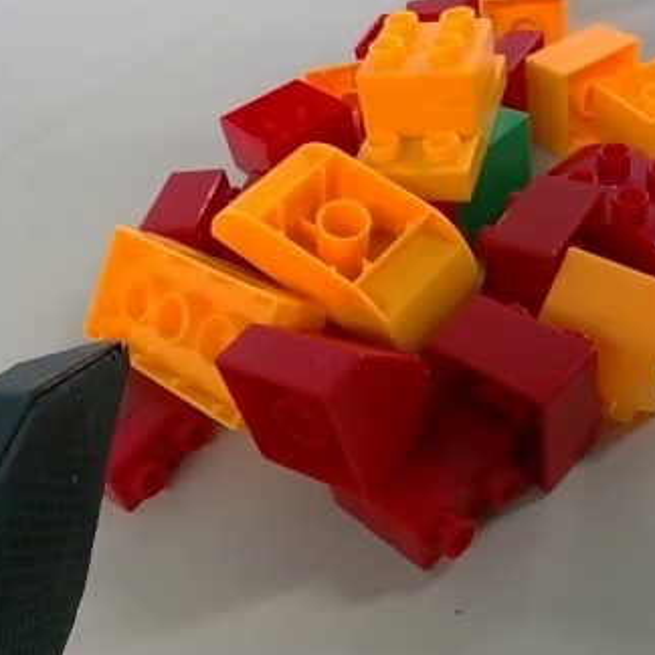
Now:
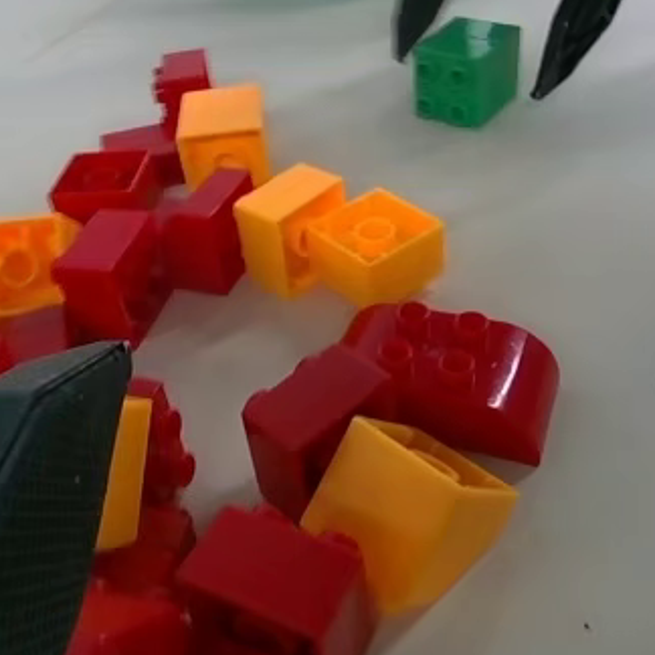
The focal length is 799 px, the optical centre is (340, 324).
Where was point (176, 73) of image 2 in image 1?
out of view
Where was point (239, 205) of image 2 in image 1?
[530, 60]
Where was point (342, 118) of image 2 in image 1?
out of view
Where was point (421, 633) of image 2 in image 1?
[643, 446]
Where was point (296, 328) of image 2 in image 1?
hidden
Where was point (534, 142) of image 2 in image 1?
out of view
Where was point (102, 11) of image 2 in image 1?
out of view
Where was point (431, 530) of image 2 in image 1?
out of view
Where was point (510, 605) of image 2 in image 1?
out of view
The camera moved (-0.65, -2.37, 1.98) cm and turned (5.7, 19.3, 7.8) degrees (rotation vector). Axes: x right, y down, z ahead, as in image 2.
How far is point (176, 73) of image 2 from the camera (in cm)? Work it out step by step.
Match in image 1: out of view, so can't triangulate
Estimated depth ≈ 31.6 cm
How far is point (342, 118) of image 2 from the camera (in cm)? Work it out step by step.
Match in image 1: out of view, so can't triangulate
Estimated depth ≈ 34.1 cm
